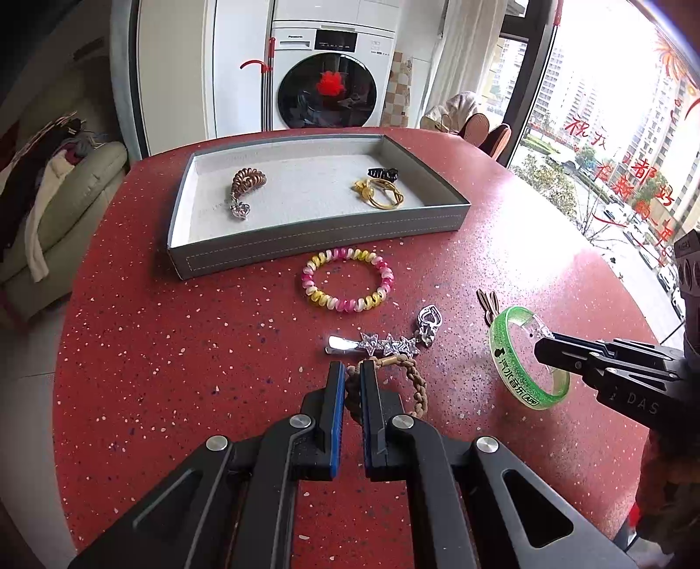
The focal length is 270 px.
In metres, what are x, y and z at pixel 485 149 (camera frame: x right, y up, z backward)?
(0.562, 0.635, -0.913)

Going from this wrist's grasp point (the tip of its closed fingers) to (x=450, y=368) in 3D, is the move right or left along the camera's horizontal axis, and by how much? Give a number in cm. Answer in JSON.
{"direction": "right", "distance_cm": 7.0}

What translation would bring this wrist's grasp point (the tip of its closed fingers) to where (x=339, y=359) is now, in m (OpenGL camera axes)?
(-0.008, -0.005, -0.042)

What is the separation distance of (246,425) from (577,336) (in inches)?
12.37

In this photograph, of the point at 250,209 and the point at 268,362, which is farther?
the point at 250,209

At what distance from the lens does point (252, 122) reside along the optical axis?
1064 millimetres

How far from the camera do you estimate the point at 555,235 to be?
33.8 cm

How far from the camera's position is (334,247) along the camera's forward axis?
0.779ft

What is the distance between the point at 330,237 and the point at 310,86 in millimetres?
1225

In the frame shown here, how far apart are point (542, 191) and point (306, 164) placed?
15.945ft

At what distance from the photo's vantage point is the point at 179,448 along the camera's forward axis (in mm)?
119

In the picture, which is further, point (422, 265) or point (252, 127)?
point (252, 127)

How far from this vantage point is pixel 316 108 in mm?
1075

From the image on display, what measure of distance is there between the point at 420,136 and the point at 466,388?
0.55 metres

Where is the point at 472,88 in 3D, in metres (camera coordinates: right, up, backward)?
(0.576, 1.019, -0.911)

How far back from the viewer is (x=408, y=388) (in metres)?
0.17

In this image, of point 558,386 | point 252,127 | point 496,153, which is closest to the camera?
point 558,386

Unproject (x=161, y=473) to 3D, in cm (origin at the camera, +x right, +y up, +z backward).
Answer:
(-11.5, -10.5, -10.6)

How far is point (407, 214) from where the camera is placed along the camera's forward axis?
9.19 inches

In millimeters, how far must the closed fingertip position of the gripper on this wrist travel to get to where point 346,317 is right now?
67

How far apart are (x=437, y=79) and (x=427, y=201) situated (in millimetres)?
1240

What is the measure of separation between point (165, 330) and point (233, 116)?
4.309 feet

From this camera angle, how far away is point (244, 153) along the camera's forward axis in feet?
1.02

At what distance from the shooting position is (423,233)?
267mm

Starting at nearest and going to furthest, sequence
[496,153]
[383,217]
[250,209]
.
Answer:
[383,217]
[250,209]
[496,153]

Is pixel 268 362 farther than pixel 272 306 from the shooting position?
No

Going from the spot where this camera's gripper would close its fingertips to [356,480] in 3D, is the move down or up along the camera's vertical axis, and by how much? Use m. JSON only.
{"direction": "down", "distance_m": 0.066}
